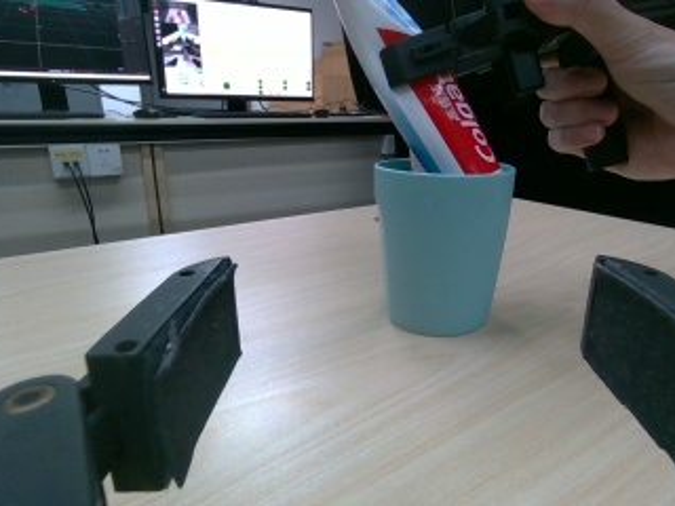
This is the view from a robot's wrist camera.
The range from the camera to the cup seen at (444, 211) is 25.1 cm.
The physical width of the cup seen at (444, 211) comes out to 7.2 cm.
